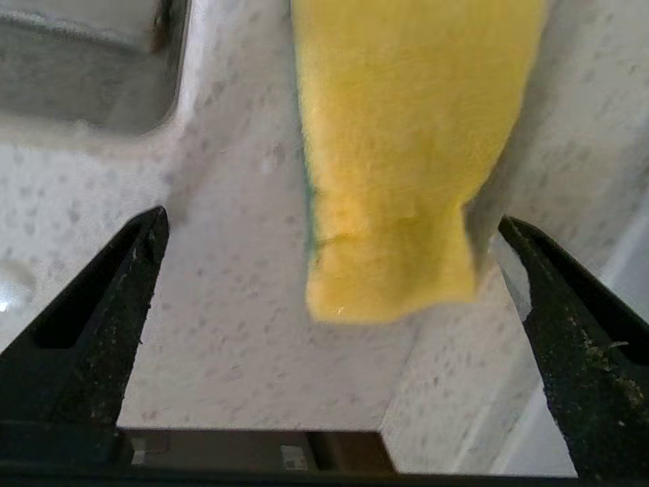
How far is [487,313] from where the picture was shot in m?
0.148

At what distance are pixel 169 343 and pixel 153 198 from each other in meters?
0.054

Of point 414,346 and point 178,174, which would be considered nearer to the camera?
point 178,174

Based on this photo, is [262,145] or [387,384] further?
[387,384]

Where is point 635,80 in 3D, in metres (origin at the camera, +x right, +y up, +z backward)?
(0.081, 0.042, -0.118)

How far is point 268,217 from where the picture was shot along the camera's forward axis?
14.4 centimetres

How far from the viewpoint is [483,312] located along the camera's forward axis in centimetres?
15.0

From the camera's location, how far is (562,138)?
125mm

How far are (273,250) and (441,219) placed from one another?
0.057m

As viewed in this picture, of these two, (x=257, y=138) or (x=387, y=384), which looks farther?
(x=387, y=384)

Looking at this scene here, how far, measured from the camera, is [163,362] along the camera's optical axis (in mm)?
154

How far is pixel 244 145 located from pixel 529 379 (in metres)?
0.115

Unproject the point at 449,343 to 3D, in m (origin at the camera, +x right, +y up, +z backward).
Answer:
(0.046, -0.037, -0.164)

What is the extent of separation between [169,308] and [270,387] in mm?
55

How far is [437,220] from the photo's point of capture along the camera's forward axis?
0.406ft

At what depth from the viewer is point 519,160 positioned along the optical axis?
5.10 inches

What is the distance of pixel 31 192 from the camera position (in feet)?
0.392

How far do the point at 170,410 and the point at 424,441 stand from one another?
10.0cm

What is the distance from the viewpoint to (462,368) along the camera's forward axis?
0.158 meters

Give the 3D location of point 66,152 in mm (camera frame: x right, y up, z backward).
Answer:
(-74, 26, -118)

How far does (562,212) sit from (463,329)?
5.2 centimetres
